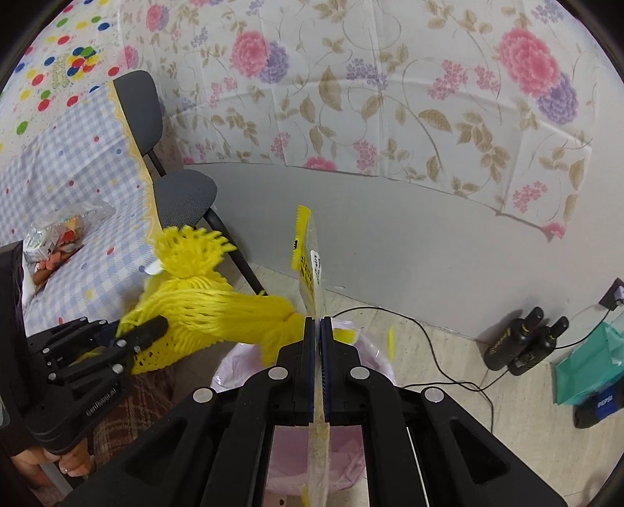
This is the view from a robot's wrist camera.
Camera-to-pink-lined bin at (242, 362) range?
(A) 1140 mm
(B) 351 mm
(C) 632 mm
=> B
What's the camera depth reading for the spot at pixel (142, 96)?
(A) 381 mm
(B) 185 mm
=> A
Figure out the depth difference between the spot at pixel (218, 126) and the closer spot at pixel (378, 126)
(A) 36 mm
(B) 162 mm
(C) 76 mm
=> B
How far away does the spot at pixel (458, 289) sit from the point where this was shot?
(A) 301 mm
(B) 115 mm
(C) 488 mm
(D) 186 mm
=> C
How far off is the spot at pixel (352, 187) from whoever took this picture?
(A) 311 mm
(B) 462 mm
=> B
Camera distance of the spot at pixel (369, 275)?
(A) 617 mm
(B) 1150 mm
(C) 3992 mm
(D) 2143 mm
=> A
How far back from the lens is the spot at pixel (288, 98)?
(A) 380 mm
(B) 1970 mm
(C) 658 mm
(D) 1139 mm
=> A
